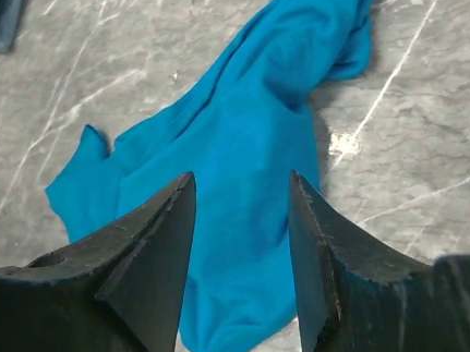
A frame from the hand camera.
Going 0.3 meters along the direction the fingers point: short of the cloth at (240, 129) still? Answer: No
